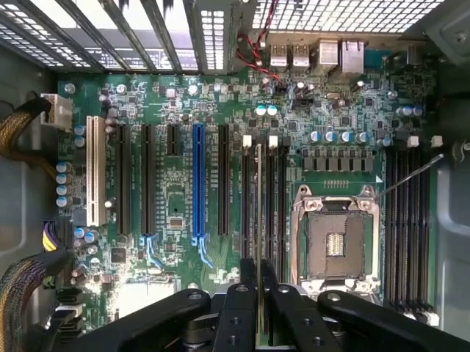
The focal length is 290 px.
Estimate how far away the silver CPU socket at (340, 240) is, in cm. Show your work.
Actual size ~ 7.8 cm
Endpoints: (290, 240), (379, 240)
Size in pixels = 379 - 290 = 89 px
Depth = focal length * actual size / size in pixels = 290 * 7.8 / 89 = 25.4 cm
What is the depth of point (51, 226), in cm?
20.8
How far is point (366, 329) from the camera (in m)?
0.09
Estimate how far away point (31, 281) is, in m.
0.16
